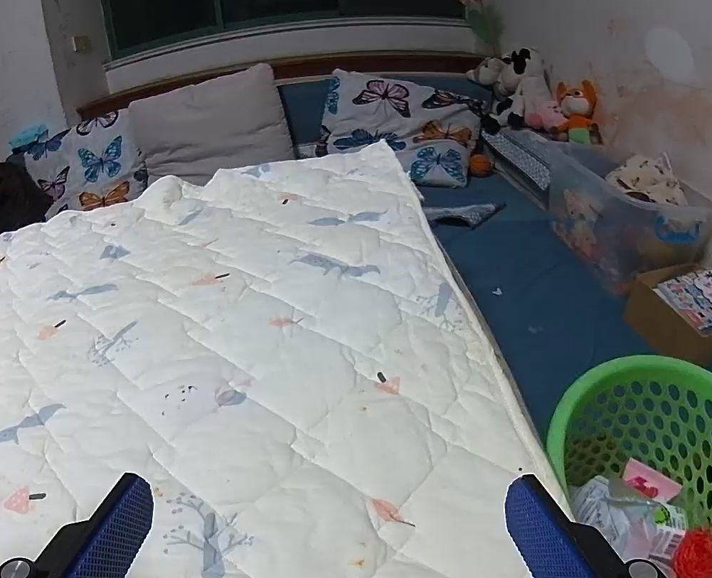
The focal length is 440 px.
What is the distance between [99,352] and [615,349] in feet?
2.725

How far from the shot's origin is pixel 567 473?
37.3 cm

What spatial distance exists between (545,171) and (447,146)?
1.342 feet

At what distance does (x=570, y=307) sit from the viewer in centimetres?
84.5

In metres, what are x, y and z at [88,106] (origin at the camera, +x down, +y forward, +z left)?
(-0.963, 1.746, 1.283)

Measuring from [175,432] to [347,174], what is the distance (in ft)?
1.496

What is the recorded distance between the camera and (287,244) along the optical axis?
1.513 feet

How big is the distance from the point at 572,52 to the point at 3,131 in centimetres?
245.1

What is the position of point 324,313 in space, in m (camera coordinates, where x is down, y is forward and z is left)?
(0.020, 0.354, 0.025)

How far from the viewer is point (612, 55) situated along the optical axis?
1042mm

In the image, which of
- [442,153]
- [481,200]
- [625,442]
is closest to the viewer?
[625,442]

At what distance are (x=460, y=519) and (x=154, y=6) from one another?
276.0 centimetres

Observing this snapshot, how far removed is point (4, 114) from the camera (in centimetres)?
148.3

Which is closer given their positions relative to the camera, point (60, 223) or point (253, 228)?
point (253, 228)

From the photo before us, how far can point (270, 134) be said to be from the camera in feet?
5.058

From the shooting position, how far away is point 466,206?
127.7 centimetres

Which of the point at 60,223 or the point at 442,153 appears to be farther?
the point at 442,153

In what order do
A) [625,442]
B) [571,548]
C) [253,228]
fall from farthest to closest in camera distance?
[253,228], [625,442], [571,548]

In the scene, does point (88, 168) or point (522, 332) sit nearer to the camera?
point (522, 332)

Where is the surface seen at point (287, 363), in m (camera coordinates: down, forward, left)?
(0.053, 0.308, 0.049)

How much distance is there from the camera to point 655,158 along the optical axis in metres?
0.964

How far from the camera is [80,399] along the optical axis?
0.925 ft

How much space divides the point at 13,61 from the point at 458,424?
7.586 feet
